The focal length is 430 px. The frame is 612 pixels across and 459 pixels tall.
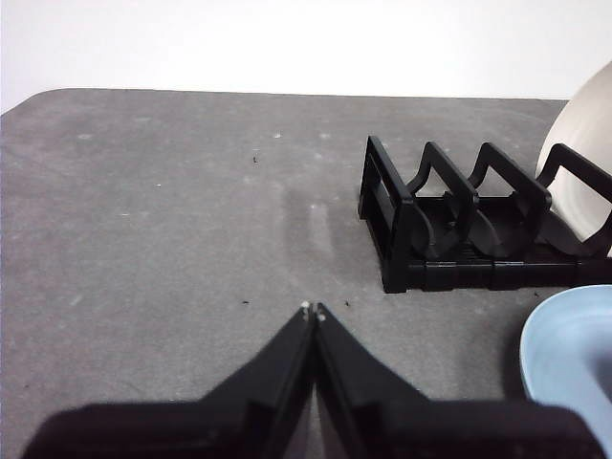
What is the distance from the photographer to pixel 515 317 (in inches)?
12.04

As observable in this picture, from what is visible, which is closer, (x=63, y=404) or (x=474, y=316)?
(x=63, y=404)

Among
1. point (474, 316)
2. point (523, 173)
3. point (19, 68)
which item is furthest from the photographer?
point (19, 68)

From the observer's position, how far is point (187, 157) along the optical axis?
49.9 cm

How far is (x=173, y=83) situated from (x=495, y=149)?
558 mm

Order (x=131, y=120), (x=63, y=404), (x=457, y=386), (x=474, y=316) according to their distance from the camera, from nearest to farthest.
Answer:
(x=63, y=404)
(x=457, y=386)
(x=474, y=316)
(x=131, y=120)

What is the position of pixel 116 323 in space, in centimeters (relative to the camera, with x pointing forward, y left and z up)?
(27.8, 12.5, -6.0)

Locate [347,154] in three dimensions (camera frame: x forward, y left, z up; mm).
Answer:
(537, -43, 94)

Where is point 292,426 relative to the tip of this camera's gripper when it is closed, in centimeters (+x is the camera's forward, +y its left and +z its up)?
(-4.1, 0.4, -1.4)

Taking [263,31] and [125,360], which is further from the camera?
[263,31]

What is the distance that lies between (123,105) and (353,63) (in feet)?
1.23

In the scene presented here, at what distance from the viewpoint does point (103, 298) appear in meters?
0.29

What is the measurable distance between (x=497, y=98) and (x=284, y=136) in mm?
454

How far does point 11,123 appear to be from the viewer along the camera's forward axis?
1.831ft

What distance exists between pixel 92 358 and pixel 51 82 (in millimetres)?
624

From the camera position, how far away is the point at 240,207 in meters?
0.41

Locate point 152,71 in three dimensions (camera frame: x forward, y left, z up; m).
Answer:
(0.715, 0.263, 0.261)

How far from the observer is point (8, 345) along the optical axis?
25.8 cm

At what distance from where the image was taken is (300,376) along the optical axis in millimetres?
99

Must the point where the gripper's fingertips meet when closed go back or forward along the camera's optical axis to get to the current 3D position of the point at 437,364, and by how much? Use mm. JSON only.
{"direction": "forward", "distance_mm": 133}

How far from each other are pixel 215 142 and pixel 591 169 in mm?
399

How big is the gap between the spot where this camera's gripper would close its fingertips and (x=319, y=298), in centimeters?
17.8

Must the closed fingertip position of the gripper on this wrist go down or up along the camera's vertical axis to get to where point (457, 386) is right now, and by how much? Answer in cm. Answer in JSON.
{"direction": "down", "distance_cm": 6.4}

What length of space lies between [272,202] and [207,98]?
1.173 feet

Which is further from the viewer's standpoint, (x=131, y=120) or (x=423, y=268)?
(x=131, y=120)

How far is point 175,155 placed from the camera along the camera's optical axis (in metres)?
0.50

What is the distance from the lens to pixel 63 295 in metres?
0.30
